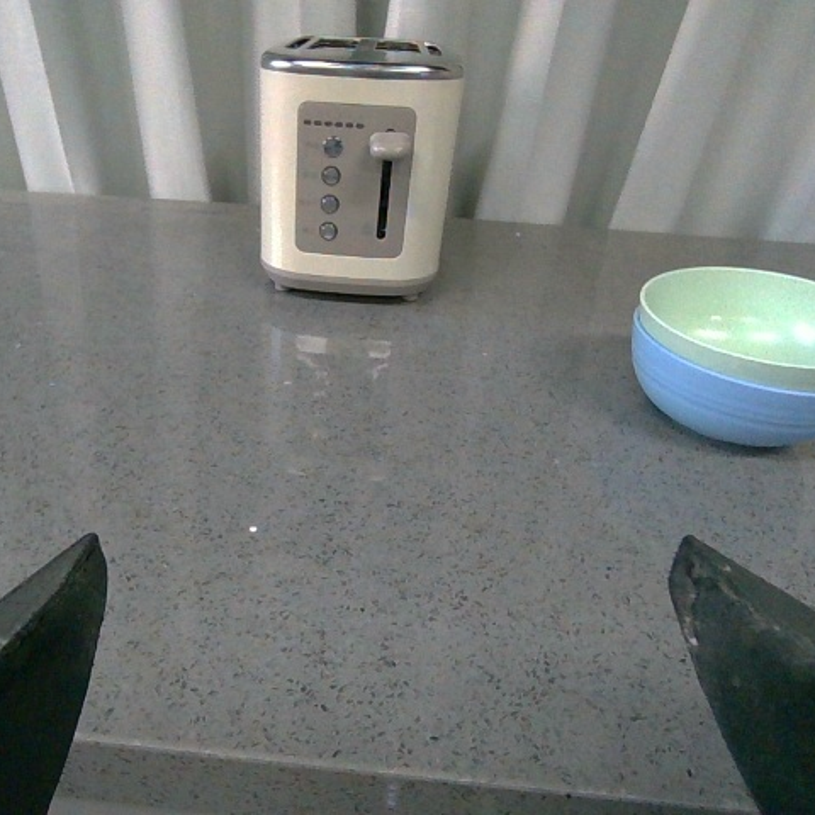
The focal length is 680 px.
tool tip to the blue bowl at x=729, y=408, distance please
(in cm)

~35.0 centimeters

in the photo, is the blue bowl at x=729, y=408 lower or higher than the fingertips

higher

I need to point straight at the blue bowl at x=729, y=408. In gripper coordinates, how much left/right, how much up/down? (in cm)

right by 22.0 centimeters, down by 11.3 centimeters

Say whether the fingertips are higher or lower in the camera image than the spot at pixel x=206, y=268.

lower

